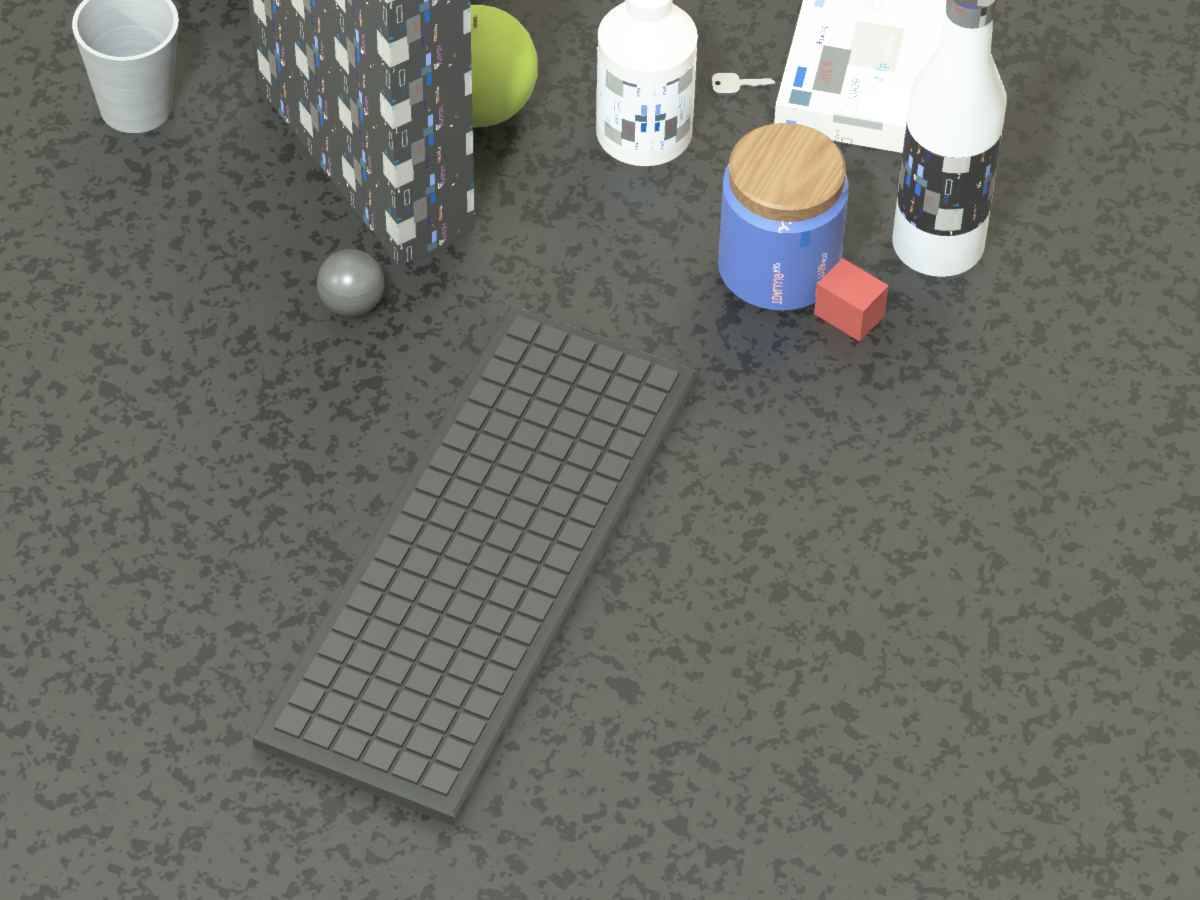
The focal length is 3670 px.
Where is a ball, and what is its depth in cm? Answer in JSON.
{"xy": [350, 282], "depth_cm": 230.4}
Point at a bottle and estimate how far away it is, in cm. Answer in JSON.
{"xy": [646, 81], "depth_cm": 235.2}
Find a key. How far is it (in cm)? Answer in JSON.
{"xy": [735, 83], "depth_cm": 245.9}
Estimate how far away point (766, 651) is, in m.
2.186
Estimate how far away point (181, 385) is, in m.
2.300
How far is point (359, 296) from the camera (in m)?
2.307
